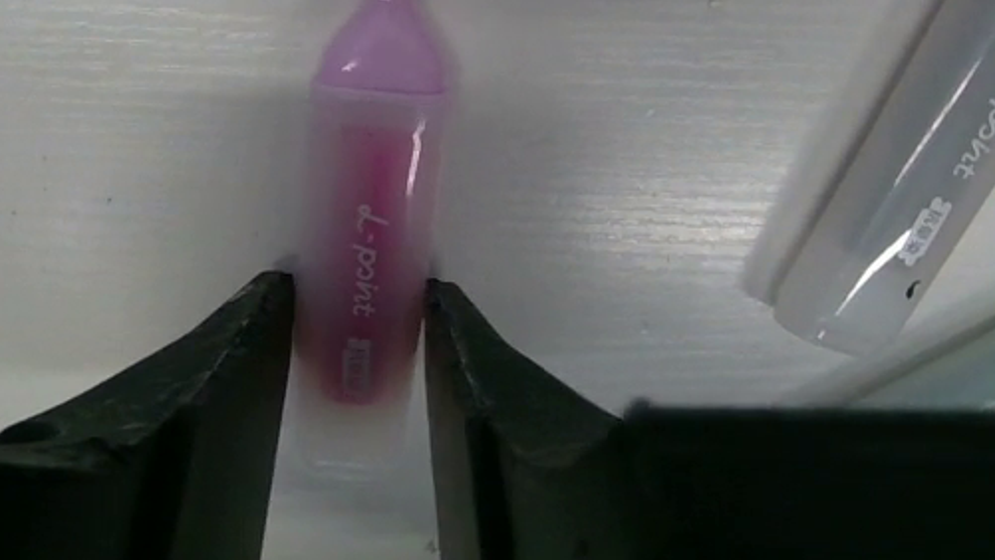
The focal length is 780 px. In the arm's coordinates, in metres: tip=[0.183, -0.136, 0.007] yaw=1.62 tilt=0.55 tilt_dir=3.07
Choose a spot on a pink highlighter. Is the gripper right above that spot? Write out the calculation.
Pink highlighter: at (370, 201)
Where the gripper would land: (353, 292)
Gap right in the picture ≈ 0.003 m
Gap up in the picture ≈ 0.021 m
Picture right, in the arm's axes = (cos(yaw), sin(yaw)) = (cos(1.62), sin(1.62)) = (-0.049, 0.999)
Picture up, in the arm's axes = (-sin(yaw), cos(yaw)) = (-0.999, -0.049)
Move = gap right × picture right + gap up × picture up = 0.003 × (-0.049, 0.999) + 0.021 × (-0.999, -0.049) = (-0.021, 0.002) m
New position = tip + move = (0.183, -0.136) + (-0.021, 0.002) = (0.162, -0.134) m
Distance to move = √((-0.021)² + 0.002²) = 0.021 m
Lined up (within 0.02 m)? 0.021 ≥ 0.02, so no
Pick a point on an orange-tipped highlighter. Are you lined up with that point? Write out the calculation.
Orange-tipped highlighter: at (912, 179)
Where the gripper would land: (353, 292)
Gap right in the picture ≈ 0.097 m
Gap up in the picture ≈ 0.025 m
Picture right, in the arm's axes = (cos(yaw), sin(yaw)) = (cos(1.62), sin(1.62)) = (-0.049, 0.999)
Picture up, in the arm's axes = (-sin(yaw), cos(yaw)) = (-0.999, -0.049)
Move = gap right × picture right + gap up × picture up = 0.097 × (-0.049, 0.999) + 0.025 × (-0.999, -0.049) = (-0.030, 0.096) m
New position = tip + move = (0.183, -0.136) + (-0.030, 0.096) = (0.153, -0.040) m
Distance to move = √((-0.030)² + 0.096²) = 0.101 m
Lined up (within 0.02 m)? 0.101 ≥ 0.02, so no
